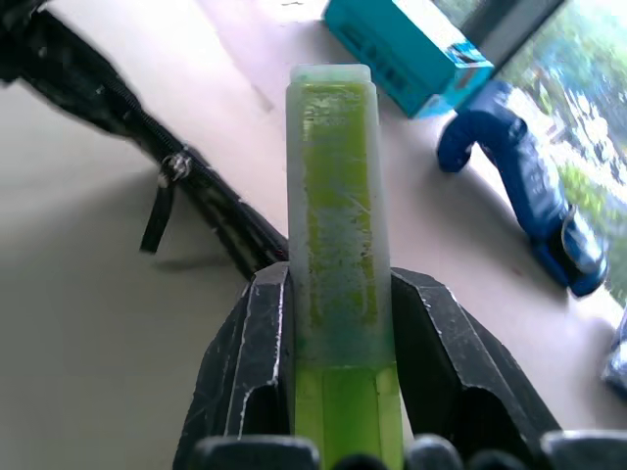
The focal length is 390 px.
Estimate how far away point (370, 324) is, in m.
0.09
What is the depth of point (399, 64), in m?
0.50
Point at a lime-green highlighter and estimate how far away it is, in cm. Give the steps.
Location: (347, 381)
Opposite edges: (290, 269), (388, 266)
Size in pixels = sqrt((388 - 290)^2 + (269 - 266)^2) = 98 px
Real size: about 2.3 cm
Distance = focal length * real size / size in pixels = 390 * 2.3 / 98 = 9.2 cm
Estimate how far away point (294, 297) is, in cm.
8.7
